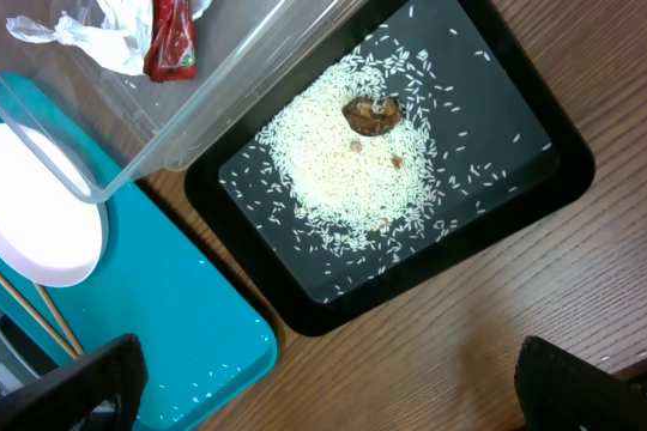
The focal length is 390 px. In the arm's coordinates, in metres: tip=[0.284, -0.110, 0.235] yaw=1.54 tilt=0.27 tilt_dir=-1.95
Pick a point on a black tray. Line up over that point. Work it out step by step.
Black tray: pixel (551, 178)
Where the gripper would land: (405, 162)
Offset right in the image ≈ 0.108 m
Offset up in the image ≈ -0.007 m
Image right, in the arm's axes = (cos(yaw), sin(yaw)) = (cos(1.54), sin(1.54)) = (0.031, 1.000)
Image up, in the arm's axes = (-sin(yaw), cos(yaw)) = (-1.000, 0.031)
Move = offset right × image right + offset up × image up = 0.108 × (0.031, 1.000) + (-0.007) × (-1.000, 0.031) = (0.010, 0.108) m
New position = tip + move = (0.284, -0.110) + (0.010, 0.108) = (0.294, -0.002) m
Distance to move = √(0.010² + 0.108²) = 0.108 m
Lined up before moving (within 0.02 m)? 0.108 ≥ 0.02, so no
